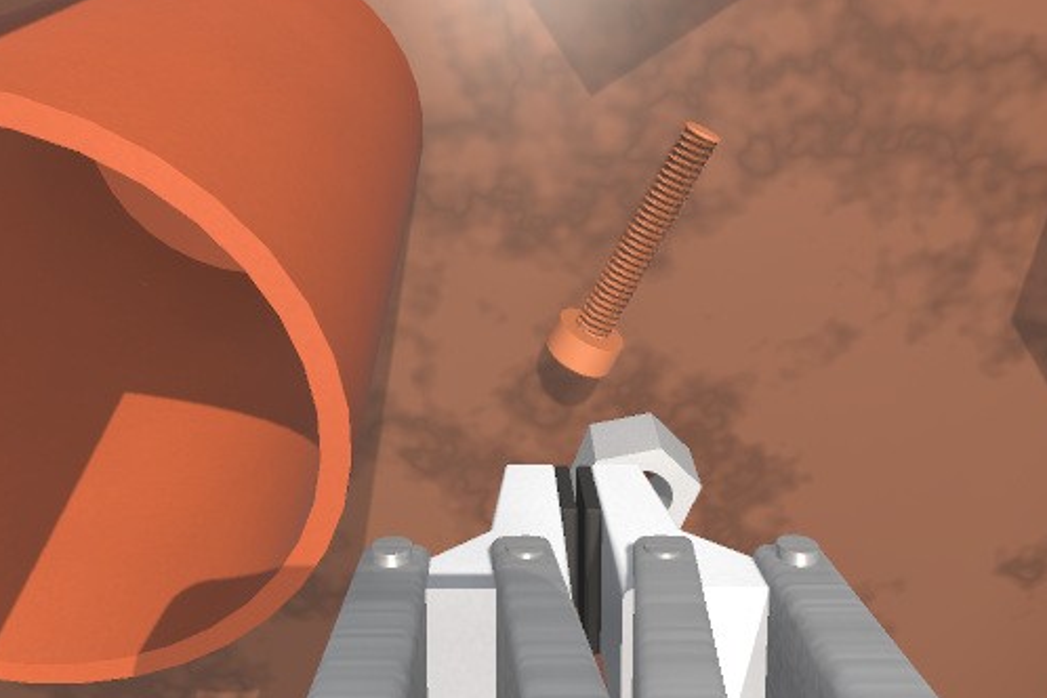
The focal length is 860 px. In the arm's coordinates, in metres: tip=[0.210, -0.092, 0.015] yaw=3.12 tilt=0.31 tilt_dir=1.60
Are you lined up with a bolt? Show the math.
Bolt: at (591, 326)
Where the gripper would land: (545, 308)
Error right in the picture ≈ 0.009 m
Error up in the picture ≈ 0.001 m
Picture right, in the arm's axes = (cos(yaw), sin(yaw)) = (cos(3.12), sin(3.12)) = (-1.000, 0.022)
Picture up, in the arm's axes = (-sin(yaw), cos(yaw)) = (-0.022, -1.000)
Move = error right * picture right + error up * picture up = 0.009 * (-1.000, 0.022) + 0.001 * (-0.022, -1.000) = (-0.009, -0.001) m
New position = tip + move = (0.210, -0.092) + (-0.009, -0.001) = (0.201, -0.093) m
Length of the move = sqrt((-0.009)^2 + (-0.001)^2) = 0.009 m
Lined up (within 0.02 m)? 0.009 < 0.02, so yes
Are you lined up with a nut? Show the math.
Nut: at (646, 450)
Where the gripper would land: (545, 308)
Error right in the picture ≈ 0.022 m
Error up in the picture ≈ -0.030 m
Picture right, in the arm's axes = (cos(yaw), sin(yaw)) = (cos(3.12), sin(3.12)) = (-1.000, 0.022)
Picture up, in the arm's axes = (-sin(yaw), cos(yaw)) = (-0.022, -1.000)
Move = error right * picture right + error up * picture up = 0.022 * (-1.000, 0.022) + (-0.030) * (-0.022, -1.000) = (-0.021, 0.030) m
New position = tip + move = (0.210, -0.092) + (-0.021, 0.030) = (0.189, -0.062) m
Length of the move = sqrt((-0.021)^2 + 0.030^2) = 0.037 m
Lined up (within 0.02 m)? 0.037 >= 0.02, so no
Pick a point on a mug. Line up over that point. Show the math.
Mug: at (68, 324)
Where the gripper would land: (545, 308)
Error right in the picture ≈ -0.082 m
Error up in the picture ≈ 0.021 m
Picture right, in the arm's axes = (cos(yaw), sin(yaw)) = (cos(3.12), sin(3.12)) = (-1.000, 0.022)
Picture up, in the arm's axes = (-sin(yaw), cos(yaw)) = (-0.022, -1.000)
Move = error right * picture right + error up * picture up = -0.082 * (-1.000, 0.022) + 0.021 * (-0.022, -1.000) = (0.082, -0.023) m
New position = tip + move = (0.210, -0.092) + (0.082, -0.023) = (0.292, -0.115) m
Length of the move = sqrt(0.082^2 + (-0.023)^2) = 0.085 m
Lined up before the move (within 0.02 m)? 0.085 >= 0.02, so no
